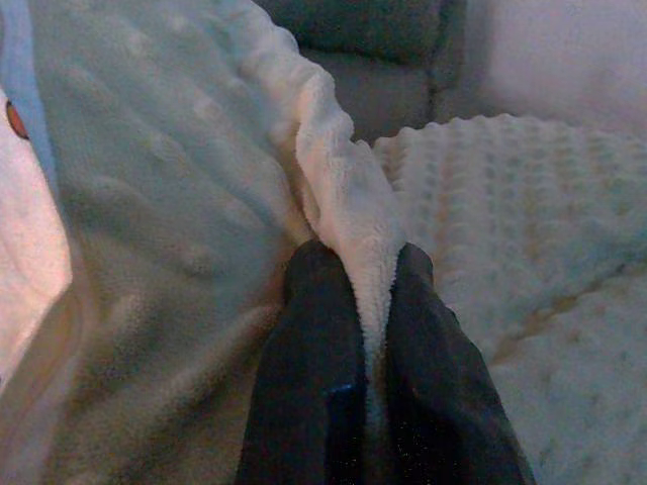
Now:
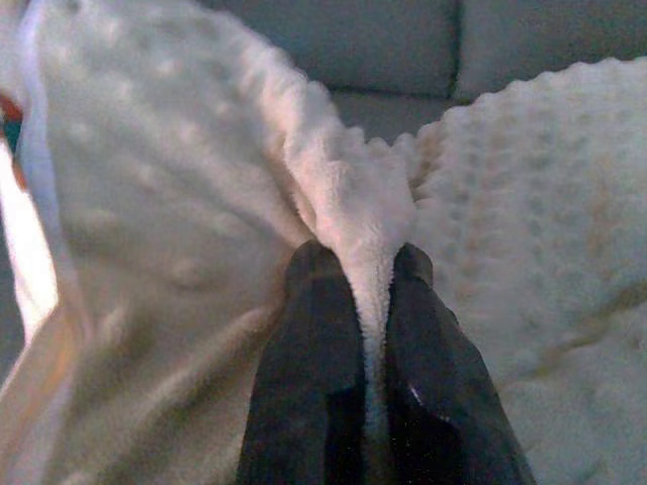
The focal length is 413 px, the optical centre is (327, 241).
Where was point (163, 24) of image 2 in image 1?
out of view
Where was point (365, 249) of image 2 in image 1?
moved
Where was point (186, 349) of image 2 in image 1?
moved
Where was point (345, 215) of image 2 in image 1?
moved
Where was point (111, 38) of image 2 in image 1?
out of view
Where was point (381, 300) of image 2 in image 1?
moved
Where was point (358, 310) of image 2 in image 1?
moved
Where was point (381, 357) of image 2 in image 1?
moved
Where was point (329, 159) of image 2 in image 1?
moved
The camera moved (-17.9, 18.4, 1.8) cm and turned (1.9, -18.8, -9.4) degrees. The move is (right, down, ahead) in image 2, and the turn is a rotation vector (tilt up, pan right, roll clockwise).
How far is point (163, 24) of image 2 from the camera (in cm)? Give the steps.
Same point in image 1: out of view, so can't triangulate
Depth by eye ≈ 12.6 cm
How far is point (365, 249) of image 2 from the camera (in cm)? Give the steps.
Same point in image 1: it moved, so can't triangulate
Depth by eye ≈ 7.6 cm
